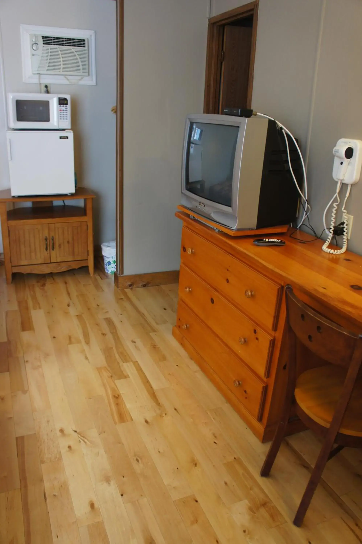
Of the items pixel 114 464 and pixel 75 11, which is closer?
pixel 114 464

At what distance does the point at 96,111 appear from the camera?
4.02 m

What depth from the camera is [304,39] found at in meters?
2.30

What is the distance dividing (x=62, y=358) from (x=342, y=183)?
1.86 metres

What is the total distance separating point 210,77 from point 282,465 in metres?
2.73

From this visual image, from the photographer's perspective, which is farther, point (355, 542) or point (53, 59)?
point (53, 59)

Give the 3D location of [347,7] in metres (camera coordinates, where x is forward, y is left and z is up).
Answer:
(2.02, -0.75, 1.20)

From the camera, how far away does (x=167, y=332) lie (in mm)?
3070

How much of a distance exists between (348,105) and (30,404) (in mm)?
2143

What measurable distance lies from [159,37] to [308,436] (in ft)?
9.27

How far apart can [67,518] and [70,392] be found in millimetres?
788

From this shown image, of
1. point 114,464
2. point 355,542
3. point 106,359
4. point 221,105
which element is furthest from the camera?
point 221,105

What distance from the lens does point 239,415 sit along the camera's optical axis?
2.29 metres

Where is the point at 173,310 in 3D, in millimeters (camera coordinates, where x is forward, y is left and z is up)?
(3396, 57, -292)

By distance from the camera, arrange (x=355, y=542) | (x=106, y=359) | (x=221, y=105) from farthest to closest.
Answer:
(x=221, y=105), (x=106, y=359), (x=355, y=542)

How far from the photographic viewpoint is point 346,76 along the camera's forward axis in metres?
2.08

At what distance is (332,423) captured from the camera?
5.06ft

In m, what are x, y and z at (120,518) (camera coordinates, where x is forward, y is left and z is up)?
(1.70, 0.23, -0.94)

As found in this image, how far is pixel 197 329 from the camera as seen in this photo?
267cm

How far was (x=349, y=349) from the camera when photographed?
4.57 feet

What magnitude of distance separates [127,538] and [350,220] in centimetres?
166

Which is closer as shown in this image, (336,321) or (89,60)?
(336,321)

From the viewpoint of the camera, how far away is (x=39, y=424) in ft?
7.09
